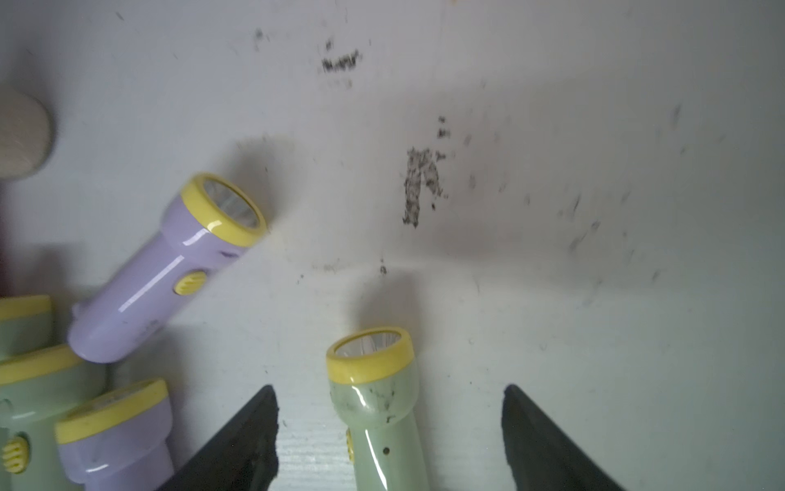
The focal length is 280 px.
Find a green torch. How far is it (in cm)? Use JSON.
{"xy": [379, 412], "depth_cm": 13.1}
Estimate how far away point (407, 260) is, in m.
0.170
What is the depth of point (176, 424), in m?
0.179
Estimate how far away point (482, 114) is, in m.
0.170
